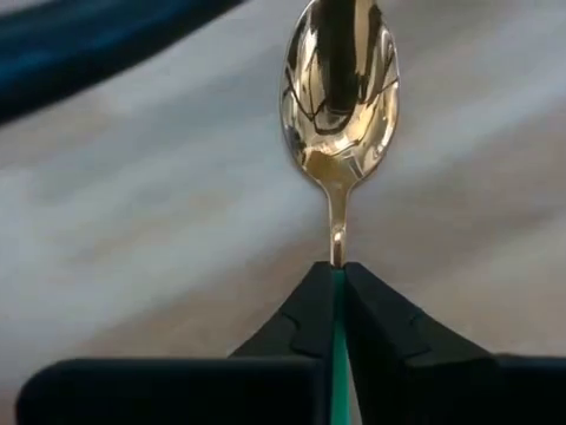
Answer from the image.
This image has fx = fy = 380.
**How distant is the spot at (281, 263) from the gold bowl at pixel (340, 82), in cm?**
About 5.7 centimeters

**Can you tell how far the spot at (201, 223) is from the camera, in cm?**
About 11.9 centimeters

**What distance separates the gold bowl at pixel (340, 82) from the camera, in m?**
About 0.110 meters

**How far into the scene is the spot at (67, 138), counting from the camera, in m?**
About 0.124 meters

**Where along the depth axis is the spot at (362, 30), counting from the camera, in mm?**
About 109 millimeters

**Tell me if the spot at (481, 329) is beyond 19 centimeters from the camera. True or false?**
False

